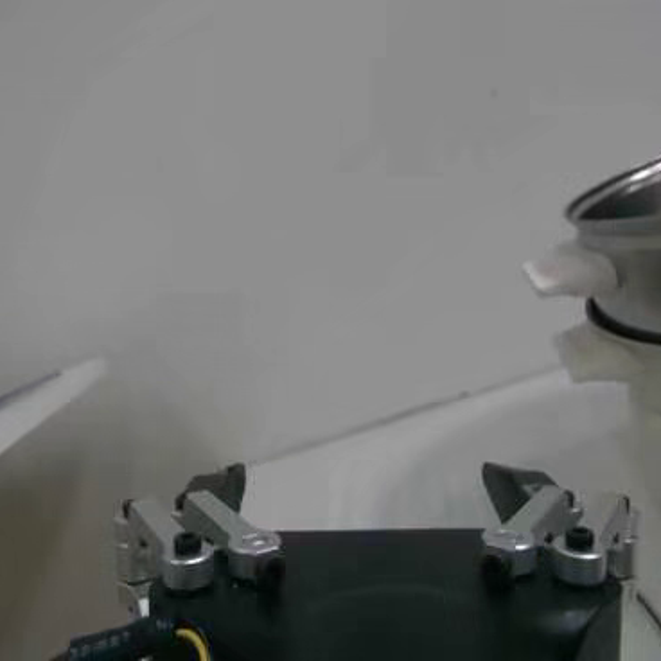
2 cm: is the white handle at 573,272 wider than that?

Yes

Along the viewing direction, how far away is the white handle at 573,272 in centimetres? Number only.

35.6

